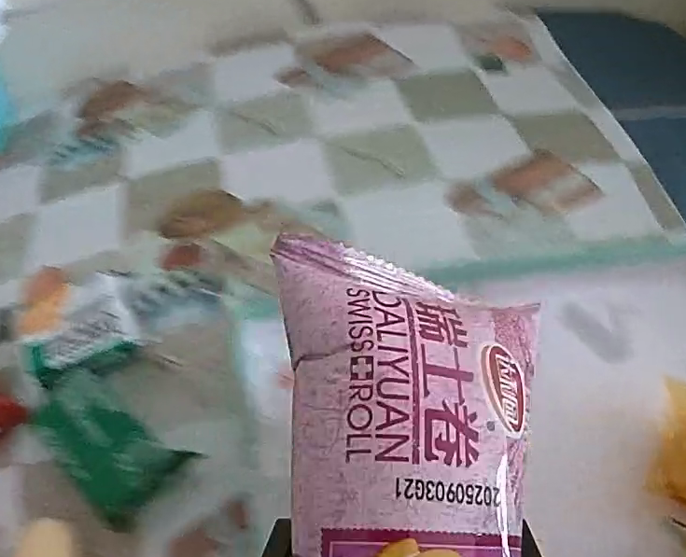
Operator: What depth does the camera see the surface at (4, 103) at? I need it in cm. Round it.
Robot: 42 cm
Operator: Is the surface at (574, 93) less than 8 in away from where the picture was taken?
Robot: no
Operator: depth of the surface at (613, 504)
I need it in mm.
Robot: 228 mm
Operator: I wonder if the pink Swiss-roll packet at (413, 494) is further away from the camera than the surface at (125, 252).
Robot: no
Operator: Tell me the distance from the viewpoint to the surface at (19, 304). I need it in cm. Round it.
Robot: 31 cm
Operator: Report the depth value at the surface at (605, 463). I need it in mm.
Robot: 241 mm
